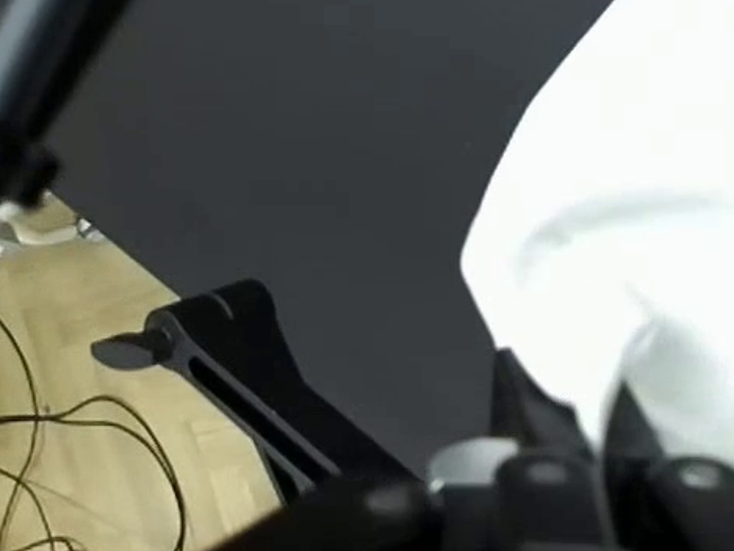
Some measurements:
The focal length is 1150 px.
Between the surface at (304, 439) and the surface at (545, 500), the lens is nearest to the surface at (545, 500).
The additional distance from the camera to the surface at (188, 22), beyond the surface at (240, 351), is 235 millimetres.
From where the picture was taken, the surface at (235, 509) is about 1926 millimetres away.
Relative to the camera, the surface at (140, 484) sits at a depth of 2060 millimetres.
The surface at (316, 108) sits 639 millimetres from the camera.
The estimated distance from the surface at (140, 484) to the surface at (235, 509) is 232 millimetres.
